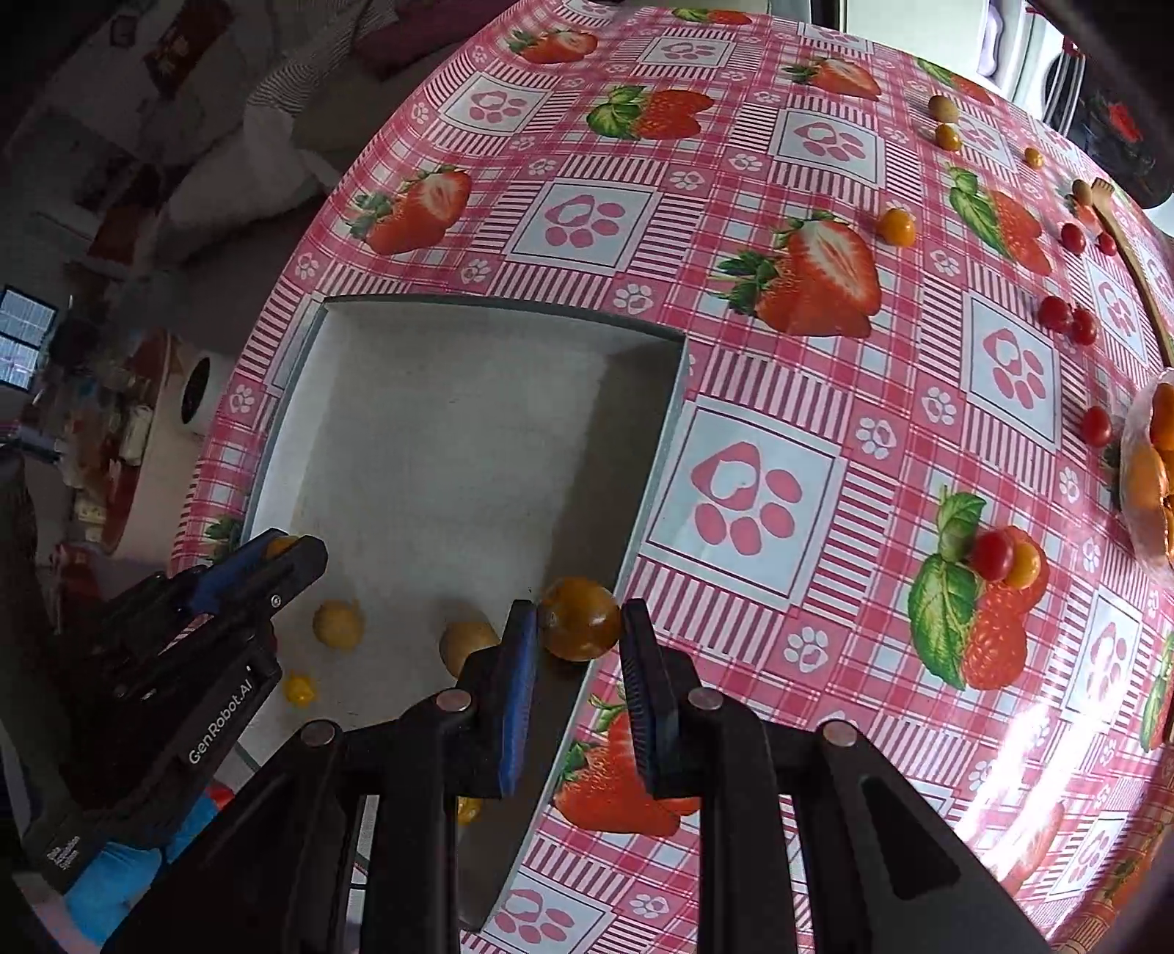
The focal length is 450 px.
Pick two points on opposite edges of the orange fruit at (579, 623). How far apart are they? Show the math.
Actual size ≈ 2.3 cm
Opposite edges: (579, 577), (579, 661)
Apparent size = 661 − 577 = 84 px
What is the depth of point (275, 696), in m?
0.229
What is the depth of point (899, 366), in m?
0.162
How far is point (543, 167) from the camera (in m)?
0.238
